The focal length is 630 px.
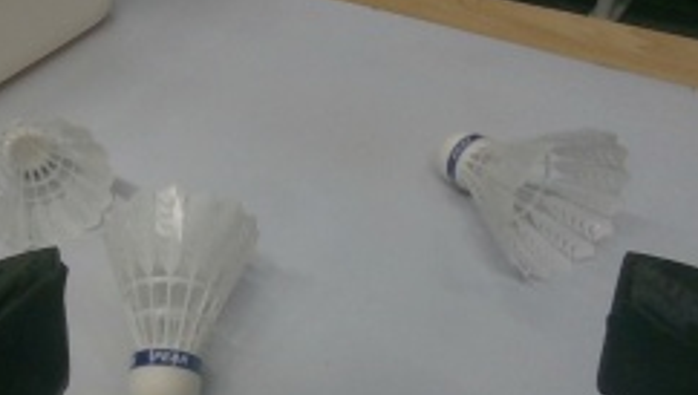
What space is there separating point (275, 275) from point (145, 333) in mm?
73

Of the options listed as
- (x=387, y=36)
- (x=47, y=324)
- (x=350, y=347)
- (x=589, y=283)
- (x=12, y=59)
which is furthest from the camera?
(x=387, y=36)

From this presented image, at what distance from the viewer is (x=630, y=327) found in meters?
0.087

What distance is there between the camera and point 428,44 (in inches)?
16.63

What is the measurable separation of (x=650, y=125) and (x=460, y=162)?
0.128 metres

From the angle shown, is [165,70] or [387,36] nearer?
[165,70]

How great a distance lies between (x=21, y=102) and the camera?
0.367 metres

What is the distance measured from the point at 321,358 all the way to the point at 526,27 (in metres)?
0.331

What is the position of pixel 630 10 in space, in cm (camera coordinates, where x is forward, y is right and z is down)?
(182.3, 74.2, -49.6)

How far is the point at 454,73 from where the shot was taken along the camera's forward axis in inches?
15.62

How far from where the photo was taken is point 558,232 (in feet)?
0.954

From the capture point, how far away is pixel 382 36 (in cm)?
43.0

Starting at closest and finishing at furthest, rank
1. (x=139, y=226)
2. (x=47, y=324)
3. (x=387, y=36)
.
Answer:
(x=47, y=324) → (x=139, y=226) → (x=387, y=36)

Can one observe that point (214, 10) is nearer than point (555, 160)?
No

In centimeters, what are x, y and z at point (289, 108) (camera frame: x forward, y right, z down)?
(36.8, -3.5, -5.1)

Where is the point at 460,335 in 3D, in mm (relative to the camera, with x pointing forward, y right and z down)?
(256, 44, 56)

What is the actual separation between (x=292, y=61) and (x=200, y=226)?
204 millimetres

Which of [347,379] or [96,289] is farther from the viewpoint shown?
[96,289]

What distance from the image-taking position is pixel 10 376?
6.7cm

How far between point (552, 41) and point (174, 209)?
334mm

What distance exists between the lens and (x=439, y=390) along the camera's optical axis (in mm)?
238

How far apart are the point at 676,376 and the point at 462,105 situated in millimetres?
304

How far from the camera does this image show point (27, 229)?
0.928 ft
